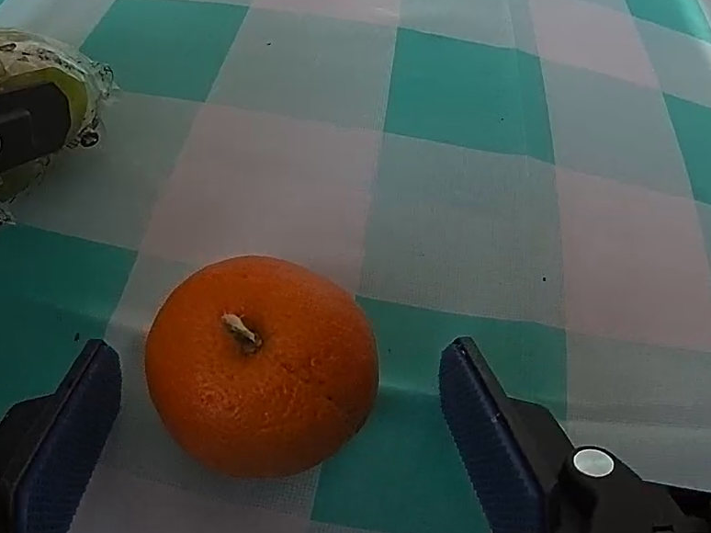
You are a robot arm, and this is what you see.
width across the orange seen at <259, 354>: 4 centimeters
